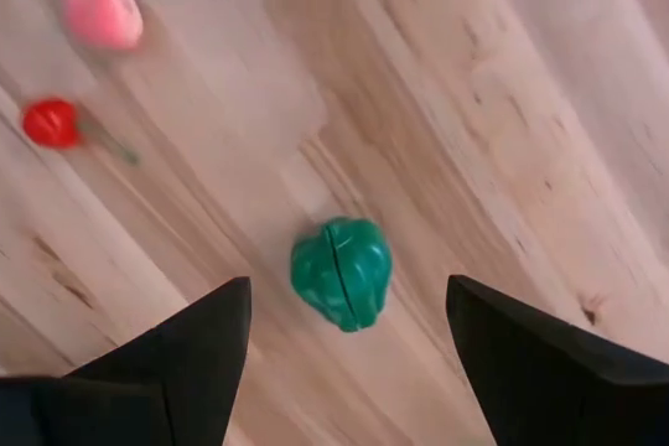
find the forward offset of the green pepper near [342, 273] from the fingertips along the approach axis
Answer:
60 millimetres ahead.
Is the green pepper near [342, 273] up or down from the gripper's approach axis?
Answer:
You'd move down.
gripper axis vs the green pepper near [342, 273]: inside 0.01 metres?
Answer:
no
